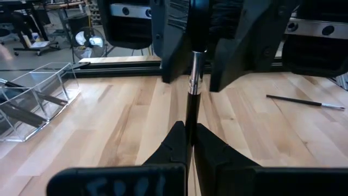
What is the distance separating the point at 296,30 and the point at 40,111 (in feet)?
1.366

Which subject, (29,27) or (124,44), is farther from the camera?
(29,27)

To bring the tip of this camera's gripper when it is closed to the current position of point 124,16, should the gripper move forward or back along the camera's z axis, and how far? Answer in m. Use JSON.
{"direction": "forward", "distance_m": 0.024}

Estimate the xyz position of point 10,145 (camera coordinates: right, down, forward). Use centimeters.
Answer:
(-28.4, 7.9, 30.1)

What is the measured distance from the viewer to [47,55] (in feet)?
10.761

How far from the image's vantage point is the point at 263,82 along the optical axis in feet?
1.470

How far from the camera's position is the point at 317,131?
296 millimetres

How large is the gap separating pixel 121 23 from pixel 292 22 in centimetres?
12.4

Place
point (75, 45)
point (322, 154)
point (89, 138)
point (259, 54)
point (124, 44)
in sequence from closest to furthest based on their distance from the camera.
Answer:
point (259, 54)
point (124, 44)
point (322, 154)
point (89, 138)
point (75, 45)

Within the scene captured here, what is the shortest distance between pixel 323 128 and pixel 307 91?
0.429 feet

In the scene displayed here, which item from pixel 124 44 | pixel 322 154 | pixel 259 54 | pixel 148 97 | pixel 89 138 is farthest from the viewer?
pixel 148 97

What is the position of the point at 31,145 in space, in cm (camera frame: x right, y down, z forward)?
(-24.8, 7.9, 29.9)

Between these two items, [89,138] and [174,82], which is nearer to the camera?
[89,138]

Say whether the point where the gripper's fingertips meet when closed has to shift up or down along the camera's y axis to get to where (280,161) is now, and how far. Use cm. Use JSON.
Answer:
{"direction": "down", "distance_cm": 6.9}

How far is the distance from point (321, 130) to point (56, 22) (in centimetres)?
473.0

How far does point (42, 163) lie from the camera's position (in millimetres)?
267

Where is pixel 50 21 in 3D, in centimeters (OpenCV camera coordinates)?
(-262.6, -165.5, 366.3)

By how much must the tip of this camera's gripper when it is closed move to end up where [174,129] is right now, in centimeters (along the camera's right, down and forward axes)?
(-1.1, -0.3, -1.6)

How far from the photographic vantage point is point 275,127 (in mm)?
310

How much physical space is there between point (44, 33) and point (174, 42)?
436.5cm

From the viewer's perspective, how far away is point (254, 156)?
0.855ft

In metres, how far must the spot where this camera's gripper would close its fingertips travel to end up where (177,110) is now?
0.257

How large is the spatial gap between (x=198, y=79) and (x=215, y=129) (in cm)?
24.1

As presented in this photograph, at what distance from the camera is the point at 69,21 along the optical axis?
122.55 inches

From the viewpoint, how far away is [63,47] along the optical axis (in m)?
3.481

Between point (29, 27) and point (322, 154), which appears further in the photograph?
point (29, 27)

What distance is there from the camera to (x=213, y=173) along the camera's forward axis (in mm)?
64
